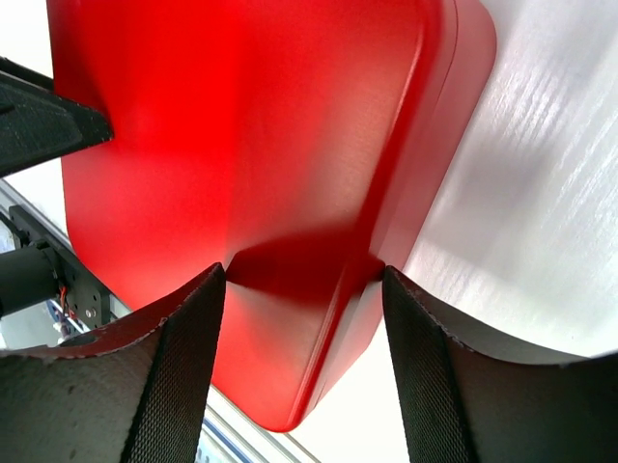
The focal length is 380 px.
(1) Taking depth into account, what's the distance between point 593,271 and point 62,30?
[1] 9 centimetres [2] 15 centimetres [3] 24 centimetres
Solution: 3
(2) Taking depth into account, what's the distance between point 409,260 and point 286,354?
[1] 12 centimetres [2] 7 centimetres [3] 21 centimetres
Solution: 2
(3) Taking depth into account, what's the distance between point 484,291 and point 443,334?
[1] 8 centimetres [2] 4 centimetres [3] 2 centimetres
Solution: 1
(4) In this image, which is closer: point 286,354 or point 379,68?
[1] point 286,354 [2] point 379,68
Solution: 2
